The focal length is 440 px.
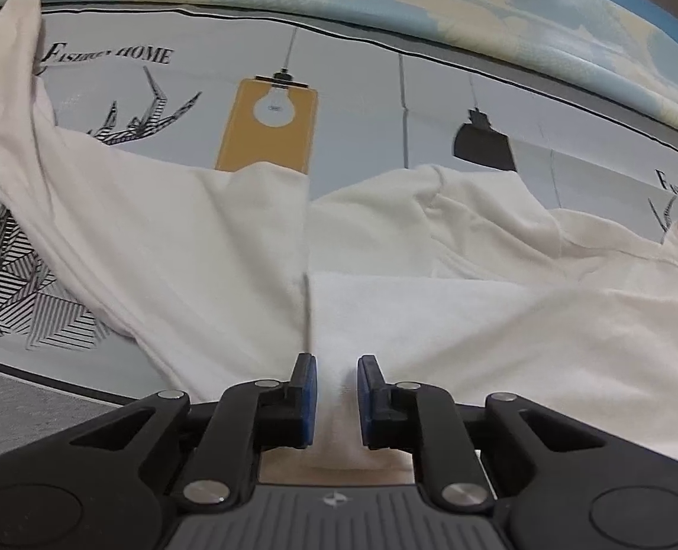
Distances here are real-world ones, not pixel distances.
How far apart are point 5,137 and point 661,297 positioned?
531 mm

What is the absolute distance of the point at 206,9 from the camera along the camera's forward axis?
33.8cm

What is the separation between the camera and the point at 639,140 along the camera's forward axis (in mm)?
400

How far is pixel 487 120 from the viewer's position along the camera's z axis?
349 mm

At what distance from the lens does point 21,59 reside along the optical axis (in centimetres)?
26.0

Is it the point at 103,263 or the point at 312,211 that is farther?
the point at 312,211

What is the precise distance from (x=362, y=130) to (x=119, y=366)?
0.229 meters

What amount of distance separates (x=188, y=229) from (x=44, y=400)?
0.131m

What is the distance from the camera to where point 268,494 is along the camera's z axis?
6.1cm

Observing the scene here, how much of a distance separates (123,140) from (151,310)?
0.132 meters

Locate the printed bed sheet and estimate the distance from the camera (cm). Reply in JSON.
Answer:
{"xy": [380, 117], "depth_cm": 32.2}

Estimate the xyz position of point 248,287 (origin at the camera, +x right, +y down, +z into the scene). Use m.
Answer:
(-0.048, 0.007, 0.230)

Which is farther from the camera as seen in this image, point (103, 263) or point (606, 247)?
point (606, 247)

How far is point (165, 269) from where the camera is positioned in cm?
23.1

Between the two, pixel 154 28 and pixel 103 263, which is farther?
pixel 154 28

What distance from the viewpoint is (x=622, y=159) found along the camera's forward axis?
1.234 feet

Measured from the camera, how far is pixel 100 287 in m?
0.216

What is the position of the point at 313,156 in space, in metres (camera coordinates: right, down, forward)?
(-0.017, -0.081, 0.293)

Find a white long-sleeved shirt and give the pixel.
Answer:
(528,336)
